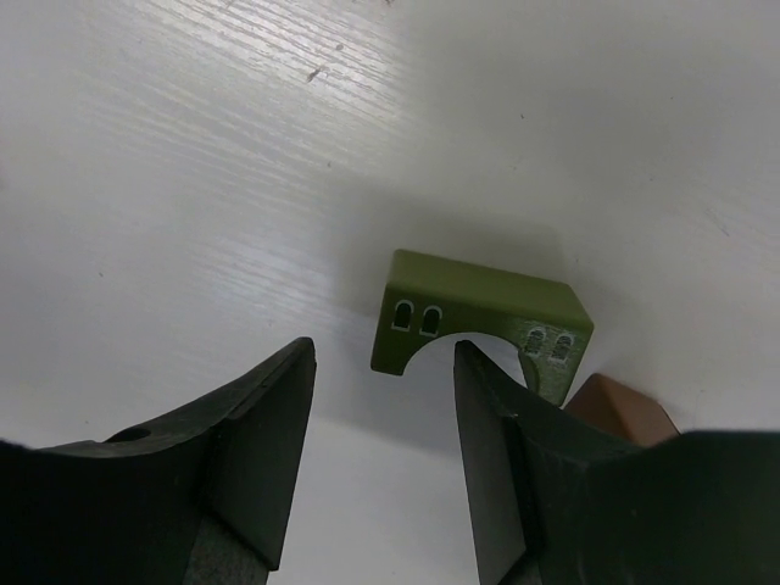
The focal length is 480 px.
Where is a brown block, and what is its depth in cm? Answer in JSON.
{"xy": [607, 405], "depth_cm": 15.8}
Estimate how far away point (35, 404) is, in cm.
19.5
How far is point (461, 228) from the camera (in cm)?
15.4
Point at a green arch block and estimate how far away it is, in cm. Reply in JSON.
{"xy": [436, 297], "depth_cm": 13.3}
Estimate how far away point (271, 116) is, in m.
0.144
